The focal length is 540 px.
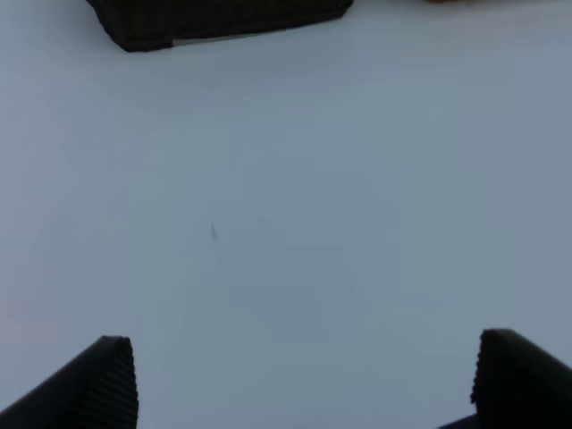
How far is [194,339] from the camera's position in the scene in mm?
396

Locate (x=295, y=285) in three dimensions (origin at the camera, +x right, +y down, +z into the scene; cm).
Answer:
(0.4, 5.3, 42.4)

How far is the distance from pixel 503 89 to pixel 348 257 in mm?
249

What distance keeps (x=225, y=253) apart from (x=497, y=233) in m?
0.23

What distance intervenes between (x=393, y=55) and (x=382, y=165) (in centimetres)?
13.2

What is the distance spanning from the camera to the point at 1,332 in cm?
38.4

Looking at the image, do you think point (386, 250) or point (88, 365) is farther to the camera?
point (386, 250)

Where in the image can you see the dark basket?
(214,13)

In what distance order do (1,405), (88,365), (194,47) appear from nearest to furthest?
(88,365) → (1,405) → (194,47)

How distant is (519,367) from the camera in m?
0.10

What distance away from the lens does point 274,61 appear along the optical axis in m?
0.52

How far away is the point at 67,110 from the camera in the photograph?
0.47m

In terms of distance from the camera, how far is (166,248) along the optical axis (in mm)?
426

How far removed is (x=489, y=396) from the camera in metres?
0.12

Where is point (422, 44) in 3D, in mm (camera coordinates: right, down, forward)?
(134, -177, 556)

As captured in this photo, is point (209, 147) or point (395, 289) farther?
point (209, 147)

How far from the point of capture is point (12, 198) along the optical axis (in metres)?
0.43

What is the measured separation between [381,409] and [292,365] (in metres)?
0.07
